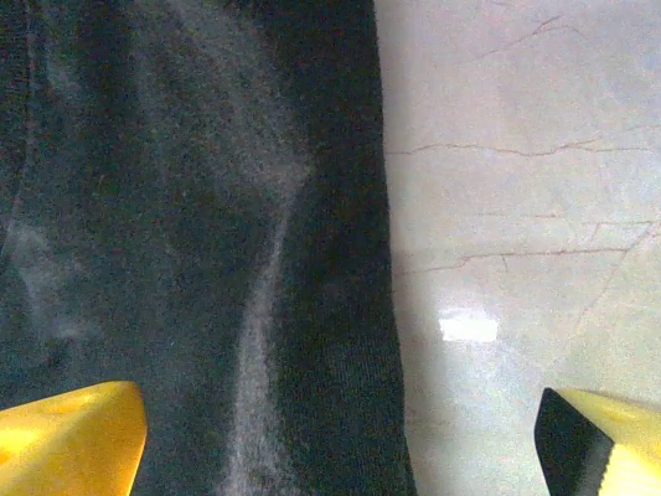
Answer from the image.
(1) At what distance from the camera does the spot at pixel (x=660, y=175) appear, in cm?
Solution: Around 7.8 cm.
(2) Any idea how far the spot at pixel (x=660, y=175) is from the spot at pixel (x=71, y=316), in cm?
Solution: Somewhere around 14.6 cm.
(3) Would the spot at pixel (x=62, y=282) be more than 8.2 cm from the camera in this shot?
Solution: Yes.
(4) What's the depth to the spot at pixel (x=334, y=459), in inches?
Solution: 4.2 in.
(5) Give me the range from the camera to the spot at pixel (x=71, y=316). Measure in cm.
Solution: About 14.0 cm from the camera.
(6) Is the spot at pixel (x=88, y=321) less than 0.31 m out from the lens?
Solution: Yes.
